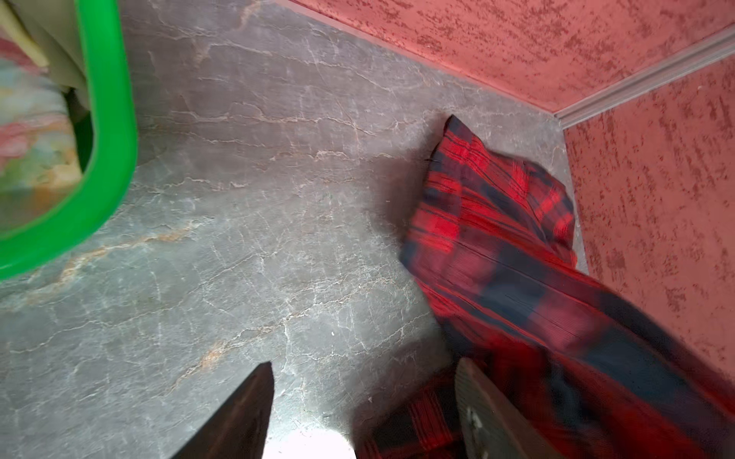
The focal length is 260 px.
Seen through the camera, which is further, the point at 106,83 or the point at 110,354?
the point at 110,354

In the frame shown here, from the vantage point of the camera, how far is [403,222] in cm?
33.7

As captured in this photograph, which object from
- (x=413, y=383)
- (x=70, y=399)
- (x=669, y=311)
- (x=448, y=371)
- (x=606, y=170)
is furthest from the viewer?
(x=606, y=170)

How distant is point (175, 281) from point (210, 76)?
0.597ft

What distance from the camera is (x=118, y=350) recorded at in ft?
0.62

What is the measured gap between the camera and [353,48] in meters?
0.34

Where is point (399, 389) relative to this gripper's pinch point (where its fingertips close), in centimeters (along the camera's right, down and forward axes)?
(4.0, 12.2, 20.1)

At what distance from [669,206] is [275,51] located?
747mm

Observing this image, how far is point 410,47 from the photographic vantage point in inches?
15.53

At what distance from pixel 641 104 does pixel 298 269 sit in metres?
0.76

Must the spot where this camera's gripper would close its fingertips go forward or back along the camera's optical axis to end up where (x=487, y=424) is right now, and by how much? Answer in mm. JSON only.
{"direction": "back", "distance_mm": 22}

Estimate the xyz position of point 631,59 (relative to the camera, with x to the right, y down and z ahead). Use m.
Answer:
(0.497, -0.293, 0.481)

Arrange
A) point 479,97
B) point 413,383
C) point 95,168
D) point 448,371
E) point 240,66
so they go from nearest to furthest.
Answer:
point 95,168, point 240,66, point 413,383, point 448,371, point 479,97

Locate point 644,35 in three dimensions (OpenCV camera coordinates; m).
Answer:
(0.463, -0.298, 0.427)

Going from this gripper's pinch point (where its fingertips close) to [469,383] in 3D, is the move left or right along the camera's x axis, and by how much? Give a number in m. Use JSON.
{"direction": "right", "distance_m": 0.034}

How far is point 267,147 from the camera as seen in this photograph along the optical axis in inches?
10.44

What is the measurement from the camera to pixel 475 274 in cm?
23.7

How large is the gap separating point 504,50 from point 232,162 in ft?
1.50

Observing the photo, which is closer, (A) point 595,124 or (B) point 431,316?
(B) point 431,316

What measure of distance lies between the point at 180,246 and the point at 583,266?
0.72m

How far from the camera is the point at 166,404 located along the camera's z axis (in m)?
0.20

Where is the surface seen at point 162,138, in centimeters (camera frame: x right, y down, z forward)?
(-17.4, -7.2, 22.2)

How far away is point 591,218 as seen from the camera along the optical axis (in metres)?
0.61

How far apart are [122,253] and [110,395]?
94 millimetres

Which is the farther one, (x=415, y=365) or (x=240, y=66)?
(x=415, y=365)

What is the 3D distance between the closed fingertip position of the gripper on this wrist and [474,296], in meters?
0.18

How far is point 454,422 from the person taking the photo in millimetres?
260
